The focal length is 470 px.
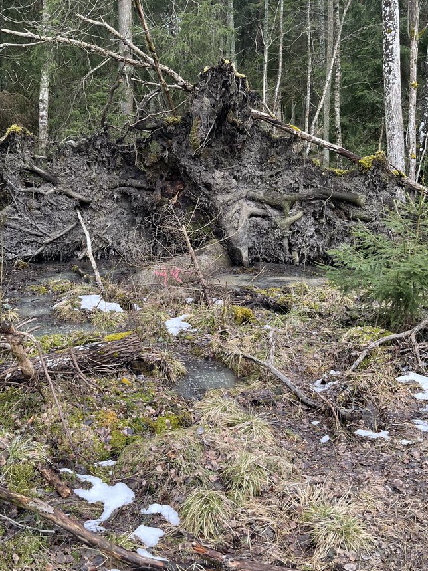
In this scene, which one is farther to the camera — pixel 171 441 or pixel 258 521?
pixel 171 441

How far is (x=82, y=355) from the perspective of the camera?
16.0 feet

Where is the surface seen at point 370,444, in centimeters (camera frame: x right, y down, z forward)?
(133, 135, 424)

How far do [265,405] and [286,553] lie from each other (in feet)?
6.46

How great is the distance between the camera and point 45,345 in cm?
511

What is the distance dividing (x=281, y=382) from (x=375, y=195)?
7.14 meters

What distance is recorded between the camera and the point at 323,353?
592 cm

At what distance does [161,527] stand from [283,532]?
0.80 metres

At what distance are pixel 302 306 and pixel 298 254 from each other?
3.46 m

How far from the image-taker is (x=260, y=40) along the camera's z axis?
2279 centimetres

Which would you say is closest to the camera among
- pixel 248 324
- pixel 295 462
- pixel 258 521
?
pixel 258 521

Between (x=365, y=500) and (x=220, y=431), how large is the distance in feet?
4.22

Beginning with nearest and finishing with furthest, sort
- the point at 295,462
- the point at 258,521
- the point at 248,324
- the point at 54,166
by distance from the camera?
the point at 258,521
the point at 295,462
the point at 248,324
the point at 54,166

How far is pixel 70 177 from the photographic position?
10.7 metres

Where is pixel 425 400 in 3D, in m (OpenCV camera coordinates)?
(2.08, 1.12, 4.89)

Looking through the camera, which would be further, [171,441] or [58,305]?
[58,305]

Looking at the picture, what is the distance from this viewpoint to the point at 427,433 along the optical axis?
172 inches

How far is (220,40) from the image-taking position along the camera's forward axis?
13.3m

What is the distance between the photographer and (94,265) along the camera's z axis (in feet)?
27.5

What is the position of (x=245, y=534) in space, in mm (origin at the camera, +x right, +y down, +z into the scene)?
(197, 1600, 3178)

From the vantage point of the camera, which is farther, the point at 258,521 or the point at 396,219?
the point at 396,219

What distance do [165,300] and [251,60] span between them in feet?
63.9

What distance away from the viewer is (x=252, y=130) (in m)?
10.5
